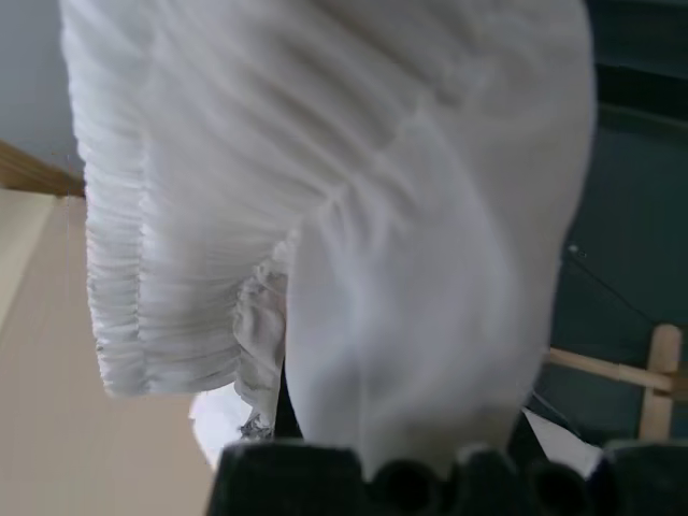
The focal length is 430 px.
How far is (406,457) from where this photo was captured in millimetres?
91

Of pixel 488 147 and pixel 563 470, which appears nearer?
pixel 563 470

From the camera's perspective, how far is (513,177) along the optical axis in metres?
0.13

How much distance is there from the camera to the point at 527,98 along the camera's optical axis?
13.5 centimetres

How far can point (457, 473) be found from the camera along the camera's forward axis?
5.9 centimetres

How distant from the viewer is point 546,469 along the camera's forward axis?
0.06m

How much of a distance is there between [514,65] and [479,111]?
0.066 feet

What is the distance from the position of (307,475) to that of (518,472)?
0.03 m

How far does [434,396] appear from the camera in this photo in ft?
0.35

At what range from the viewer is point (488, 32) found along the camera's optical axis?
131 millimetres

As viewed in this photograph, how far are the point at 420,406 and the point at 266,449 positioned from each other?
0.187ft

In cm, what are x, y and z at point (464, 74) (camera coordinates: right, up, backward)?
(3.9, 5.6, -13.1)

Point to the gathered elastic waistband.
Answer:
(161,281)

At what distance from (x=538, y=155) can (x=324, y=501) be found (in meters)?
0.12

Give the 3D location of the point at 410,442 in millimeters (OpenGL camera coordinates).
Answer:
(16, -41, -94)

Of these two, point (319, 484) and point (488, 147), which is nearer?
point (319, 484)

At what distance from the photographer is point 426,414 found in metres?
0.10
